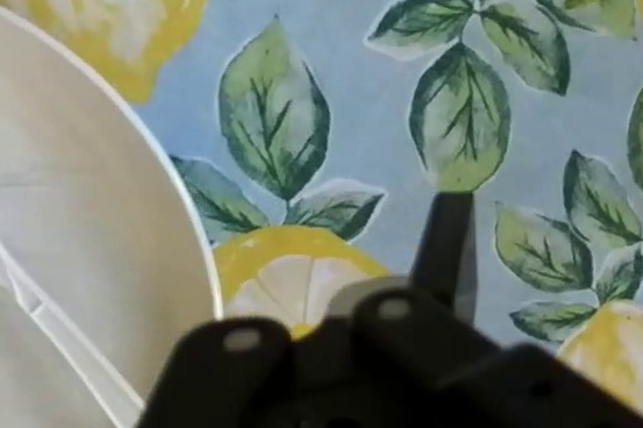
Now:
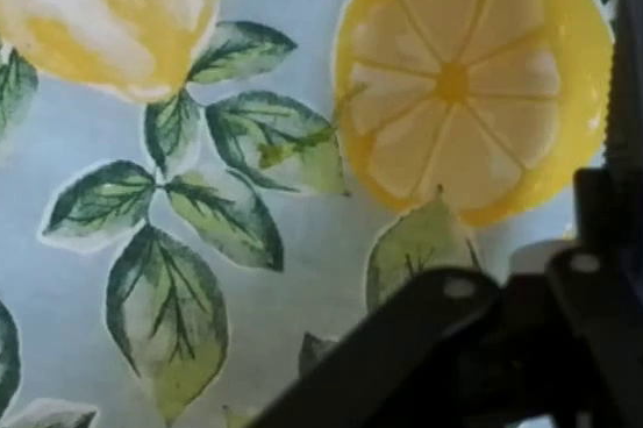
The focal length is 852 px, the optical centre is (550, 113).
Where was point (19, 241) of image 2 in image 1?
[346, 42]
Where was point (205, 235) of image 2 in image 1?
[507, 57]
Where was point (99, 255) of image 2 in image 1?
[413, 63]
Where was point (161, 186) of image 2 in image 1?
[477, 12]
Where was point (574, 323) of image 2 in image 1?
on the gripper
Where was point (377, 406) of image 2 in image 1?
on the gripper
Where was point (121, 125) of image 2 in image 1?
out of view
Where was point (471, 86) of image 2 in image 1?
out of view
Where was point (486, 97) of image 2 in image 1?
out of view
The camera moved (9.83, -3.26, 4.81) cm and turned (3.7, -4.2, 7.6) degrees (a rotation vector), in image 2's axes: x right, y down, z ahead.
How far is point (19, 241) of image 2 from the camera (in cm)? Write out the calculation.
Match in image 1: (346, 42)
Lens distortion: small
Without the rotation = (346, 42) rotated by (-3.7, 4.2, -7.6) degrees = (407, 121)
Shift in x = 407 - 19 = 388 px
Pixels from centre = 407 - 550 = -143 px
Depth = (focal length × move right - pixels from centre × move ahead) / shift = (852 × 9.83 - (-143) × 4.81) / 388 = (8375.16 - (-687.83)) / 388 = 9062.99 / 388 = 23.4 cm
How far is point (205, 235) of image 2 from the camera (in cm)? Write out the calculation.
Match in image 1: (507, 57)
Lens distortion: small
Without the rotation = (507, 57) rotated by (-3.7, 4.2, -7.6) degrees = (566, 114)
Shift in x = 566 - 205 = 361 px
Pixels from centre = 566 - 550 = 16 px
Depth = (focal length × move right - pixels from centre × move ahead) / shift = (852 × 9.83 - 16 × 4.81) / 361 = (8375.16 - 76.96) / 361 = 8298.2 / 361 = 23.0 cm
